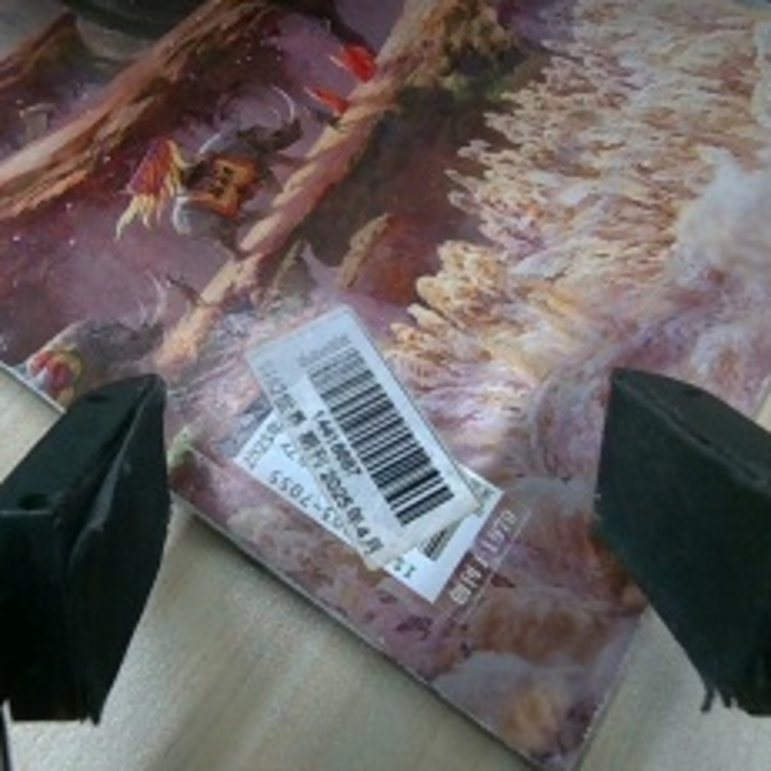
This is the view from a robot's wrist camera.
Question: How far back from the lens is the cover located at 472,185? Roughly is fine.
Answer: Its depth is about 5 in.

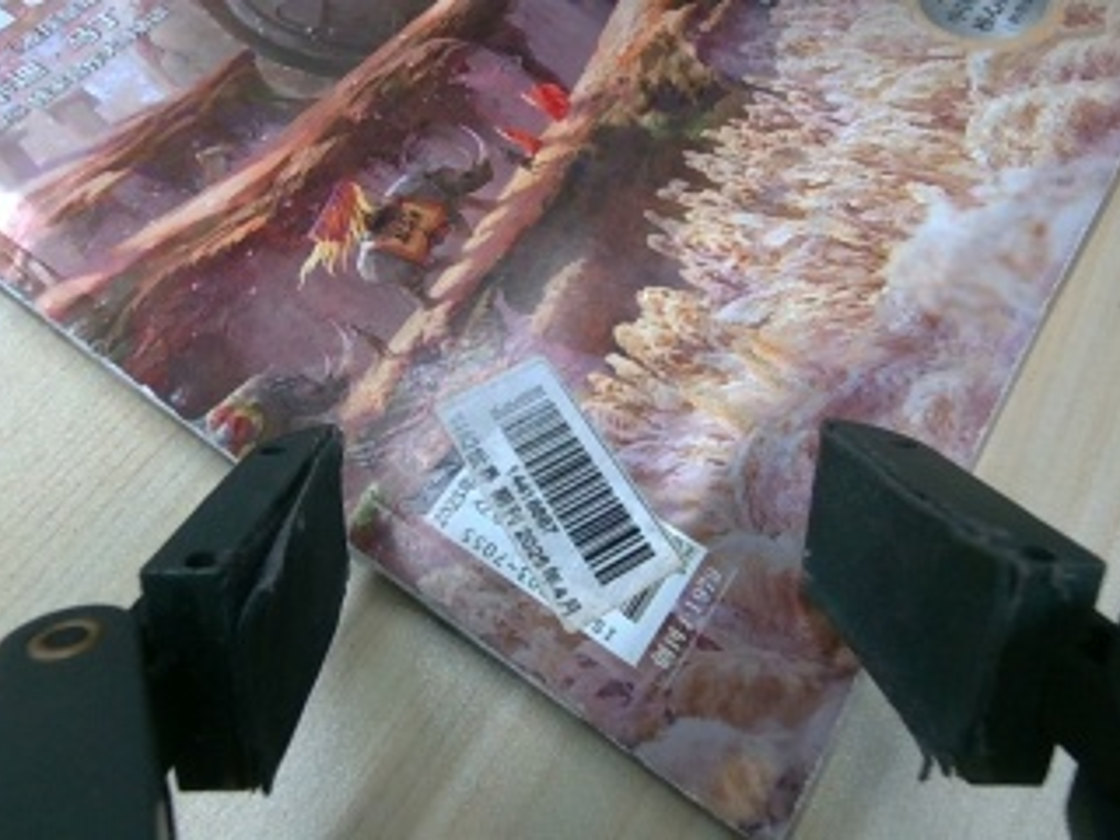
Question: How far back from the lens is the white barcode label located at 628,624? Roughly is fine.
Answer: Its depth is about 4 in.

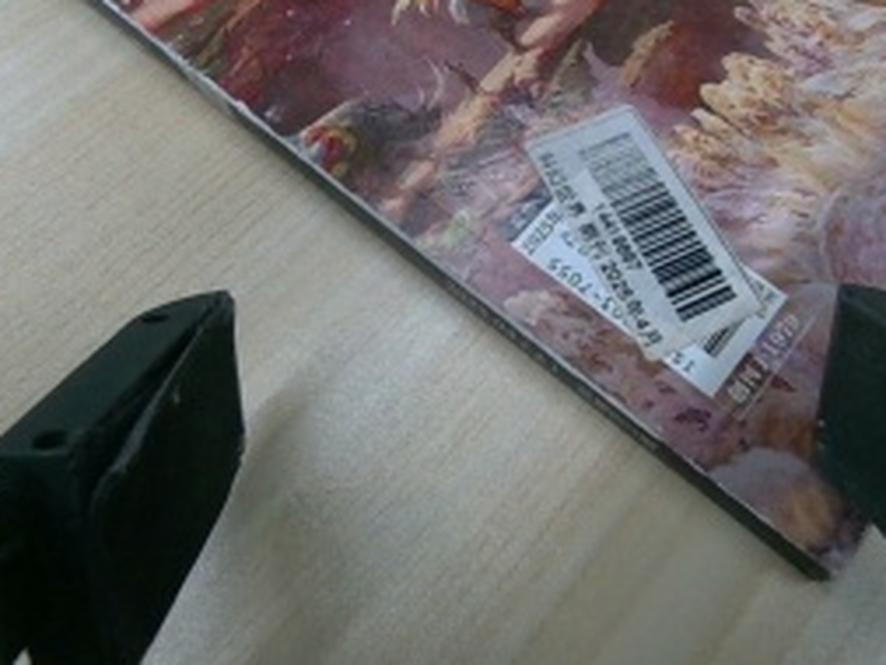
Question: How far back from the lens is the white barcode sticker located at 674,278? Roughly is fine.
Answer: Its depth is about 4 in.

